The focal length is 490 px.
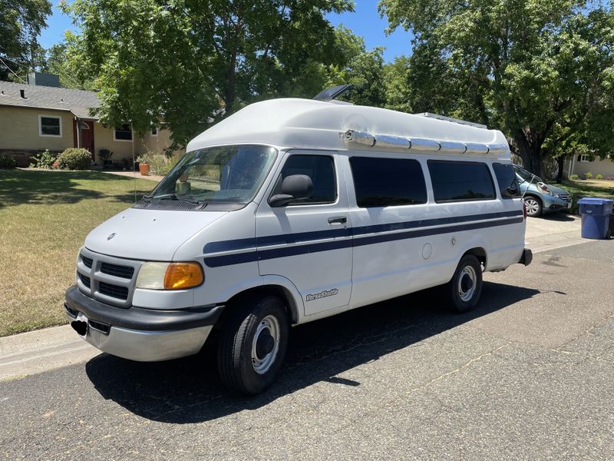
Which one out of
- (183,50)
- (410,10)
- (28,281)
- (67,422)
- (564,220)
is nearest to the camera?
(67,422)

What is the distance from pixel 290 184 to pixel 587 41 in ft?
56.2

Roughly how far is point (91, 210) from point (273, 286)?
32.7 ft

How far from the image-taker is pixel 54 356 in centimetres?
471

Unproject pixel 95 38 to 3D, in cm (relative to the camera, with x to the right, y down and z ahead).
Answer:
(-588, -533, 1351)

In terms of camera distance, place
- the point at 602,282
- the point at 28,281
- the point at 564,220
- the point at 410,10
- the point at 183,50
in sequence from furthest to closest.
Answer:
the point at 410,10, the point at 564,220, the point at 183,50, the point at 602,282, the point at 28,281

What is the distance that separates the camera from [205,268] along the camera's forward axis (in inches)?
141

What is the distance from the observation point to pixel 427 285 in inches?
220

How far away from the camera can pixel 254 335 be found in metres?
3.84

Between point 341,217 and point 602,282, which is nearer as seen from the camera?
point 341,217

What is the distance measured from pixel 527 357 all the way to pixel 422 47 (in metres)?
18.8

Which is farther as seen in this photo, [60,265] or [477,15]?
[477,15]

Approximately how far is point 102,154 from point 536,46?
2277 cm

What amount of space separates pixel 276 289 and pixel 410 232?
183cm

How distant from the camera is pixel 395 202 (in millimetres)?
5148

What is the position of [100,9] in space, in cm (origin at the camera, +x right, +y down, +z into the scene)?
(-552, -589, 1296)

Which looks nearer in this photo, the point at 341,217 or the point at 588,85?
the point at 341,217

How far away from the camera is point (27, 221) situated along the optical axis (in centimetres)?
1035

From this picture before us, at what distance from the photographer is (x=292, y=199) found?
4066 mm

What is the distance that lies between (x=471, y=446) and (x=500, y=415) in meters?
0.54

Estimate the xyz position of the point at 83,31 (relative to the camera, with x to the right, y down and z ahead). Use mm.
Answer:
(-6288, -5598, 13641)

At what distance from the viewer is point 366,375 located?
4.32m

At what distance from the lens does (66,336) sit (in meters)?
5.09
